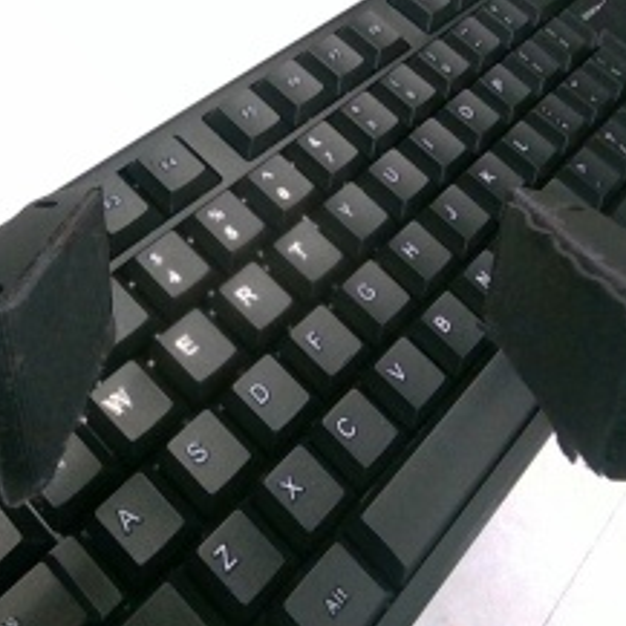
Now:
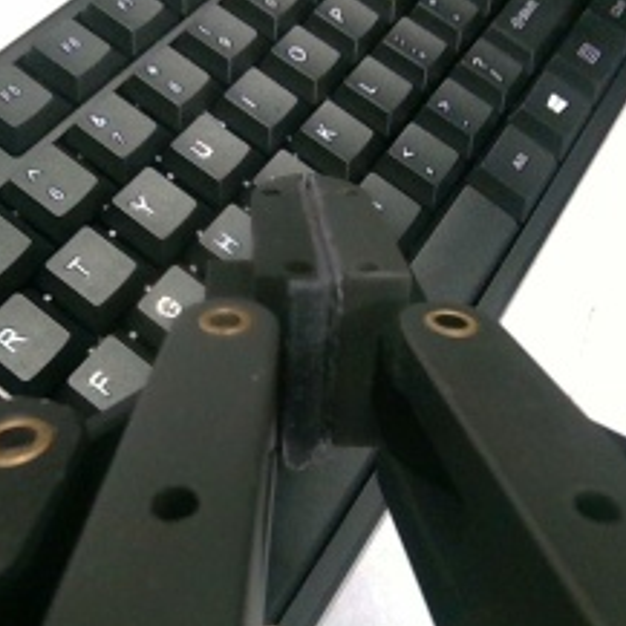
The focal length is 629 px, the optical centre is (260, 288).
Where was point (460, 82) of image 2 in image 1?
[594, 150]
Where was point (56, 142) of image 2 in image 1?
[281, 154]
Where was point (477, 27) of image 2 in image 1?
[609, 108]
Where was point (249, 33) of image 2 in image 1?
[429, 90]
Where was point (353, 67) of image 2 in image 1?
[508, 129]
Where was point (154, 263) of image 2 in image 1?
[349, 257]
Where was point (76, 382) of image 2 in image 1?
[295, 335]
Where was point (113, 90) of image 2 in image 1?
[325, 120]
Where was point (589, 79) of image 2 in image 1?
out of view
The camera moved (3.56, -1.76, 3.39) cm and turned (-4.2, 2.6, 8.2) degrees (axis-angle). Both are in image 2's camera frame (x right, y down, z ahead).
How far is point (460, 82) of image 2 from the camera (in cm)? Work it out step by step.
In image 1: (594, 150)
Lens distortion: small
Corrected for the turn = (594, 150) rotated by (4.2, -2.6, -8.2) degrees = (539, 60)
Disparity in x = 539 - 460 = 79 px
Pixels from centre = 539 - 260 = 279 px
Depth = (focal length × move right - pixels from centre × move ahead) / disparity = (629 × 3.56 - 279 × 3.39) / 79 = (2239.24 - 945.81) / 79 = 1293.43 / 79 = 16.4 cm
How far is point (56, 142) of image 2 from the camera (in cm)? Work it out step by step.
In image 1: (281, 154)
Lens distortion: small
Corrected for the turn = (281, 154) rotated by (4.2, -2.6, -8.2) degrees = (230, 105)
Disparity in x = 230 - 56 = 174 px
Pixels from centre = 230 - 260 = -30 px
Depth = (focal length × move right - pixels from centre × move ahead) / disparity = (629 × 3.56 - (-30) × 3.39) / 174 = (2239.24 - (-101.7)) / 174 = 2340.94 / 174 = 13.5 cm
